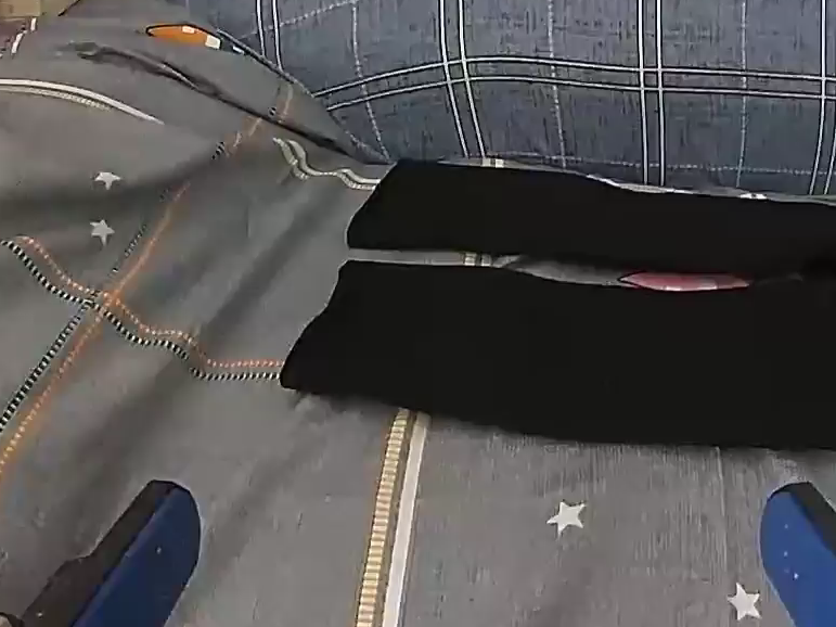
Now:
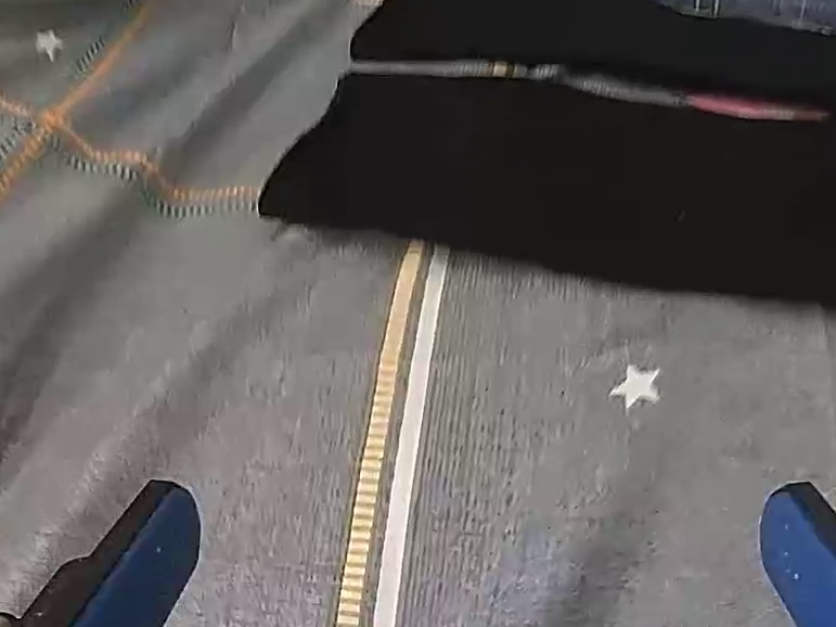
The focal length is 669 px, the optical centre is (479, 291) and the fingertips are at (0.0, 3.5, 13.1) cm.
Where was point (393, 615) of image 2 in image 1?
out of view
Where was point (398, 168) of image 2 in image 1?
[388, 351]
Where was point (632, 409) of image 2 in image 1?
[563, 533]
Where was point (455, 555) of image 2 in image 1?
out of view
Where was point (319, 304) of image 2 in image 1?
[328, 458]
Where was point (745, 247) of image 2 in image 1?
[660, 407]
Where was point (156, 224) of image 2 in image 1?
[198, 389]
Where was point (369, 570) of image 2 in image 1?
out of view
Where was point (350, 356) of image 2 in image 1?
[353, 497]
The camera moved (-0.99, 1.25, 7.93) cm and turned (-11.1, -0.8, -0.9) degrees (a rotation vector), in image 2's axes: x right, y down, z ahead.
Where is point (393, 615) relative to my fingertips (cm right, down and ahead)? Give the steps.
In image 1: out of view, so can't triangulate
Depth by eye ~ 17.7 cm
Right of the camera ~ -2.5 cm
Down from the camera ~ 9.4 cm
Offset = (right, down, depth) - fingertips = (-2.5, 9.4, 17.7) - (0.0, 3.5, 13.1) = (-2.5, 5.9, 4.6) cm
Between the fingers? no
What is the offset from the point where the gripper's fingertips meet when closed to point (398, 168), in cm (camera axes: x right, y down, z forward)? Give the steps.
In image 1: (388, 351)
Lens distortion: small
Corrected for the turn = (388, 351) rotated by (11.1, 0.8, 0.9) degrees = (397, 220)
Disparity in y = 220 - 168 = 52 px
Pixels from centre = 220 - 291 = -71 px
Depth = (focal length * move down - pixels from centre * move ahead) / disparity = (669 * 1.25 - (-71) * 7.93) / 52 = (836.25 - (-563.03)) / 52 = 1399.28 / 52 = 26.9 cm
Right of the camera = (x - centre x) * depth / focal length = (398 - 479) * 26.9 / 669 = -3.3 cm
Down from the camera = (y - centre y) * depth / focal length = (168 - 291) * 26.9 / 669 = -4.9 cm
Offset = (right, down, depth) - fingertips = (-3.3, -4.9, 26.9) - (0.0, 3.5, 13.1) = (-3.3, -8.4, 13.8) cm
Between the fingers? no
